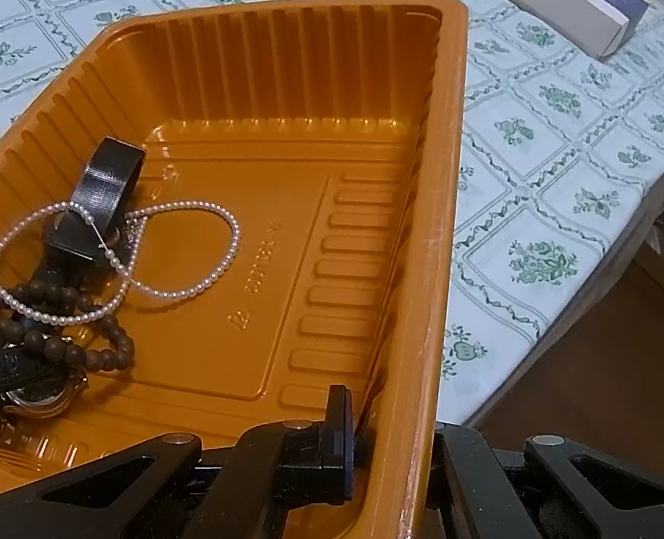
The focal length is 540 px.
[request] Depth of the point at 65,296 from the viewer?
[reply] Around 8.3 in.
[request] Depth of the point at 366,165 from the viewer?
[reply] Around 10.3 in.
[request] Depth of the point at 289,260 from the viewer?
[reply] Around 9.0 in.
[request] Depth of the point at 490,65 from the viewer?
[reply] Around 17.7 in.
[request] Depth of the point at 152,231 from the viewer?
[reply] Around 9.8 in.
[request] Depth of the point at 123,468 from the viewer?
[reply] Around 3.0 in.
